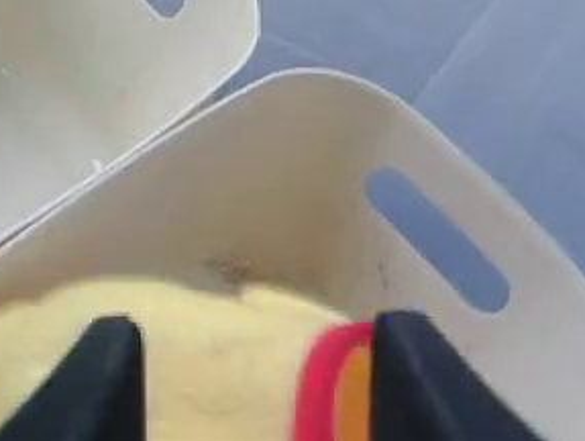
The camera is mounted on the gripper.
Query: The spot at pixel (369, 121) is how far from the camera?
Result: about 40.7 centimetres
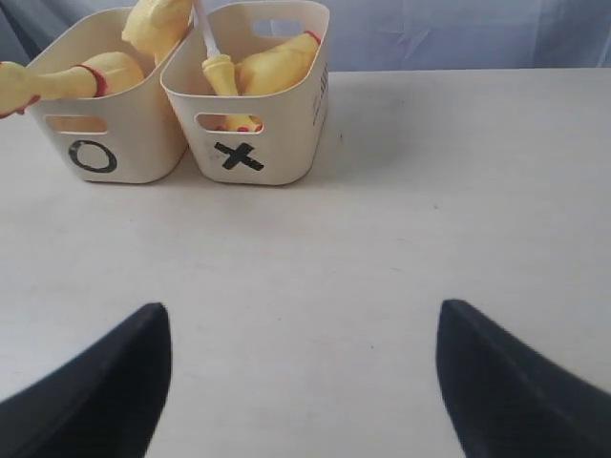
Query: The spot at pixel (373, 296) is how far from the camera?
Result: about 47.4 centimetres
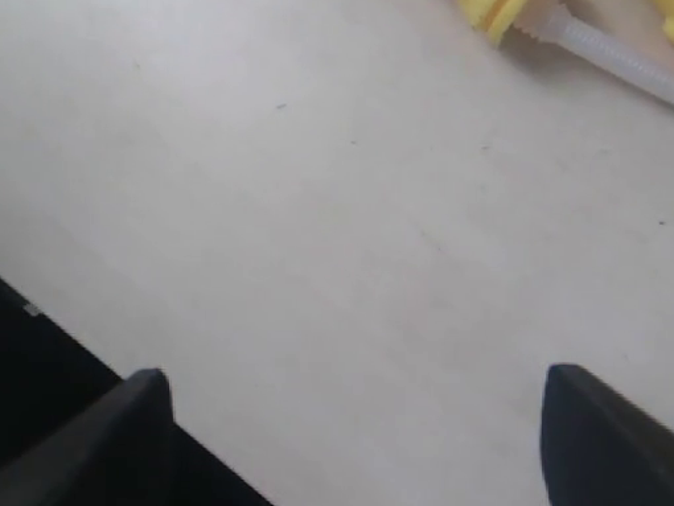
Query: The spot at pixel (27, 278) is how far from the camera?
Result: about 34.9 centimetres
